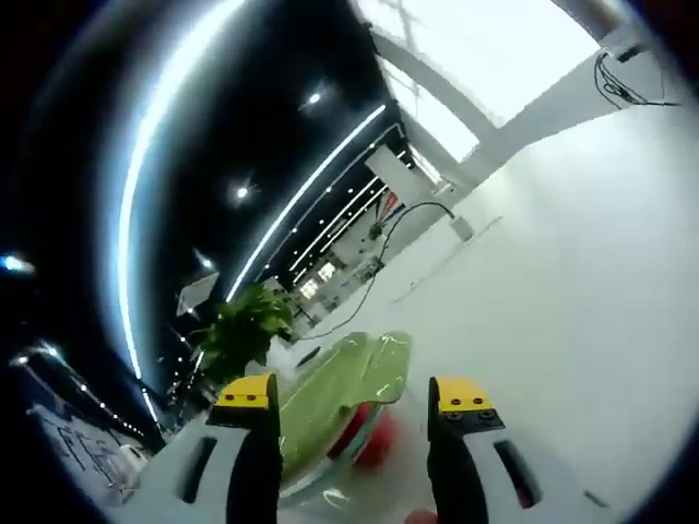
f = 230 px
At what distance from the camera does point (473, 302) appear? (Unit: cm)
roughly 24.5 centimetres
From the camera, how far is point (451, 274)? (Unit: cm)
roughly 37.4 centimetres
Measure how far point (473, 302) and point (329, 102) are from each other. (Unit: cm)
roughly 357.5 centimetres
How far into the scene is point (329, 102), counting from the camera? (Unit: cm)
roughly 272.4 centimetres
